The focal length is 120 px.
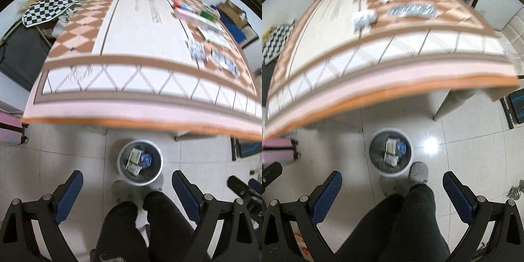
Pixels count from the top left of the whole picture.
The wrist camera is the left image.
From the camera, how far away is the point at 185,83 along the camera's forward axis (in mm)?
218

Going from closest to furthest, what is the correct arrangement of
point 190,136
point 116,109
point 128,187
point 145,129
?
point 116,109 < point 190,136 < point 128,187 < point 145,129

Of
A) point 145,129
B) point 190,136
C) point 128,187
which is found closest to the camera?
point 190,136

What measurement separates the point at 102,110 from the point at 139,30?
0.234 m

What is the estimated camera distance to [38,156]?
80.1 centimetres

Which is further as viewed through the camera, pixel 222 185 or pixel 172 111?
pixel 222 185

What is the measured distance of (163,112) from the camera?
0.205 metres

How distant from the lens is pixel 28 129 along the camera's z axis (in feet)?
2.733

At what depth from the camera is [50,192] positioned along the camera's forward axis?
75.8 centimetres

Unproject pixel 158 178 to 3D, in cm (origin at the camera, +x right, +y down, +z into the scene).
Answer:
(20.3, 34.3, 84.8)

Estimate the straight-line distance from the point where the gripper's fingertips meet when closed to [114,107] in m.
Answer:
0.110

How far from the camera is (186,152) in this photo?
908 millimetres

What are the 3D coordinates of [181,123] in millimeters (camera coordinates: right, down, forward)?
(89, -15, 205)

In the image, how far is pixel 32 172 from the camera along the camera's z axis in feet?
2.521

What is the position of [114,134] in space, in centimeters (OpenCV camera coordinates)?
(-11.7, 2.2, 88.5)

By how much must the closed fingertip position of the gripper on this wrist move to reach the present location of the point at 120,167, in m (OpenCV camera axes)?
(-0.049, 0.148, 0.500)

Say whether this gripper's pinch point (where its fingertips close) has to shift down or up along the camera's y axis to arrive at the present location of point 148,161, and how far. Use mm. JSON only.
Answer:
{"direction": "down", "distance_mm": 148}

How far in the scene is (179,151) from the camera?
0.906 m

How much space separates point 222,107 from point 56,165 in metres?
1.022

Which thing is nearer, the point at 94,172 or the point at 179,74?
the point at 179,74

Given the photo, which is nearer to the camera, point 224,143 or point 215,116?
point 215,116

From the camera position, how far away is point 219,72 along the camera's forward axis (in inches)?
9.25

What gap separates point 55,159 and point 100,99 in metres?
0.854

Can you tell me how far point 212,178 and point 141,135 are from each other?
78.1cm

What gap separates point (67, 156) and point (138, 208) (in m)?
0.660

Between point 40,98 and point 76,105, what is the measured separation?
8.9 centimetres

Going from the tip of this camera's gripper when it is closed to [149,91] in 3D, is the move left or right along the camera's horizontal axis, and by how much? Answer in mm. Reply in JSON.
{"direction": "right", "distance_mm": 39}
